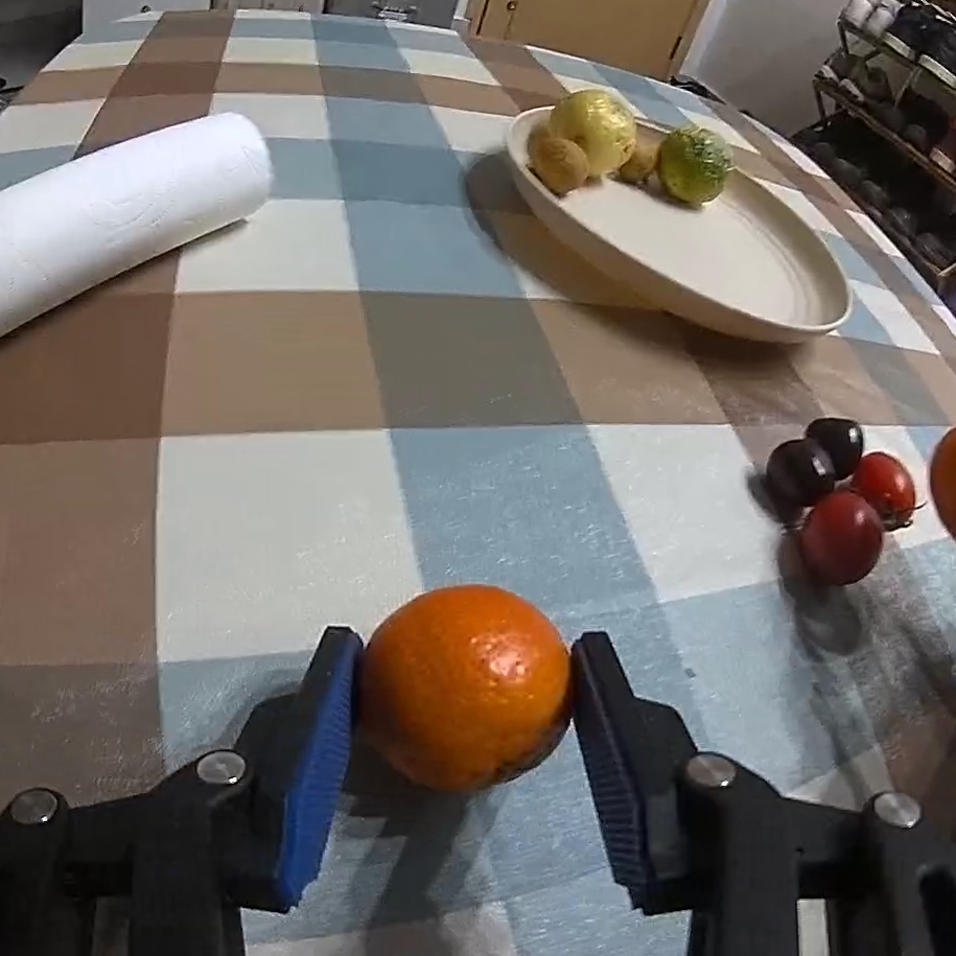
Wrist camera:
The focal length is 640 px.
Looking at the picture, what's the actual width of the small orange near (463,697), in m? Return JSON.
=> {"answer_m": 0.037}
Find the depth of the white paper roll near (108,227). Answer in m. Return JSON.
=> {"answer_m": 0.171}
